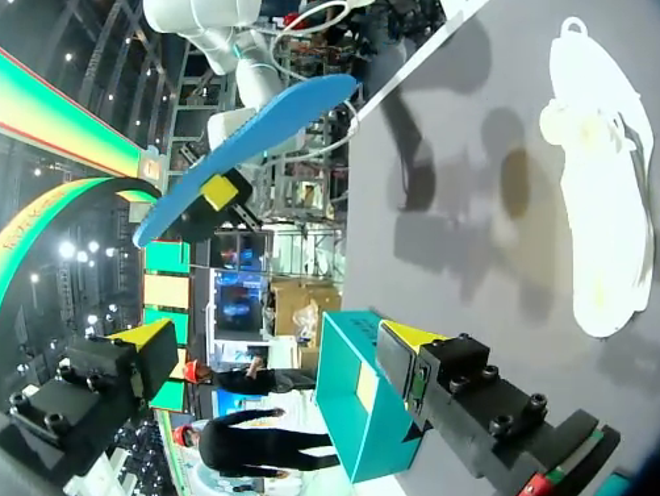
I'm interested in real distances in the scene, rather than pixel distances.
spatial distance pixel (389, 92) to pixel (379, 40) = 2.1 meters.
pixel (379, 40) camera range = 2.1 meters.
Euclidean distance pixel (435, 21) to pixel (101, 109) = 5.6 meters.
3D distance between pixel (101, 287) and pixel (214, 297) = 2.5 meters.
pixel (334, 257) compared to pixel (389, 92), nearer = Pixel (389, 92).
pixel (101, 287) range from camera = 4.3 meters.
